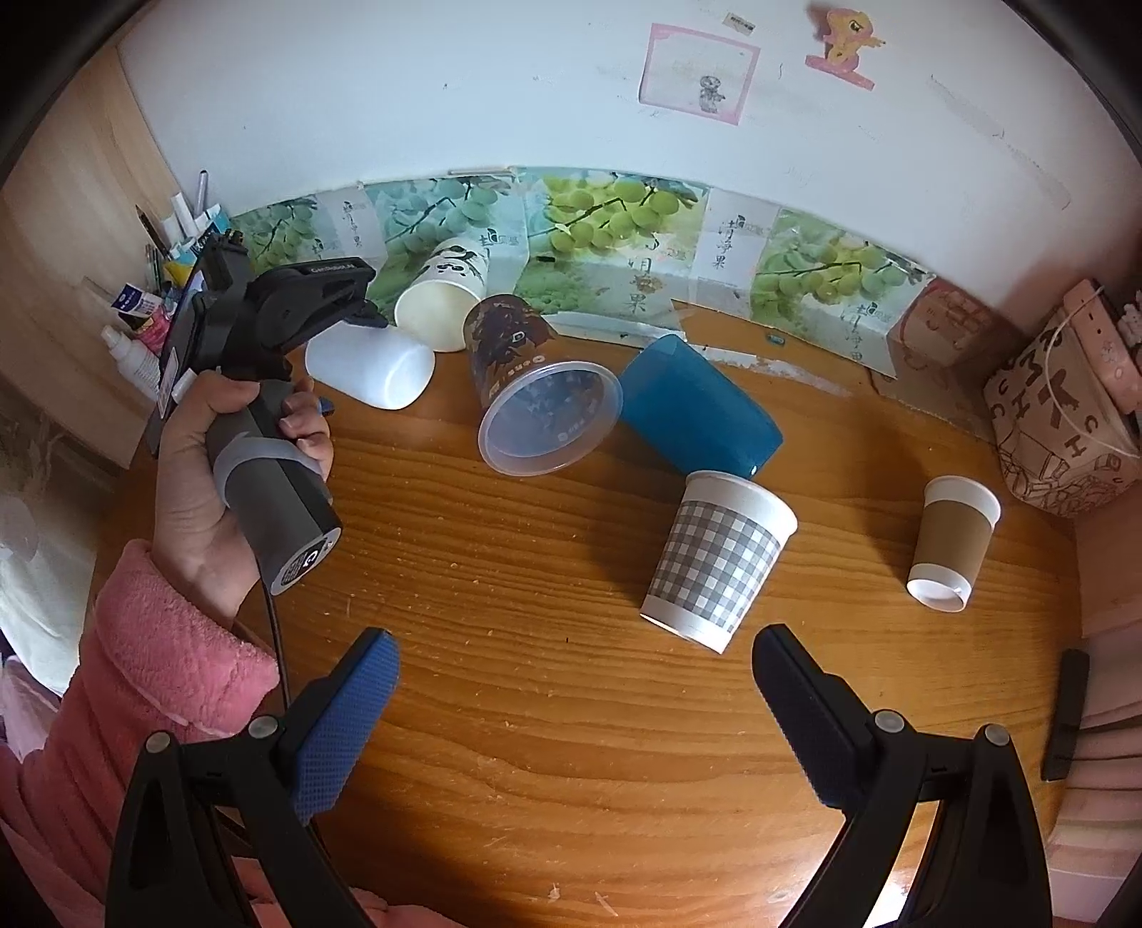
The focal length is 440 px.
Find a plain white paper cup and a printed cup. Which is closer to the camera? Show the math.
Plain white paper cup: pixel (382, 368), depth ≈ 26.6 cm
Printed cup: pixel (731, 530), depth ≈ 21.3 cm
Depths: 21.3 < 26.6
Closer to the camera: printed cup
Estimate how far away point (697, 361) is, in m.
0.258
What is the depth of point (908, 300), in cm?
29.1
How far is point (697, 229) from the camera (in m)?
0.308
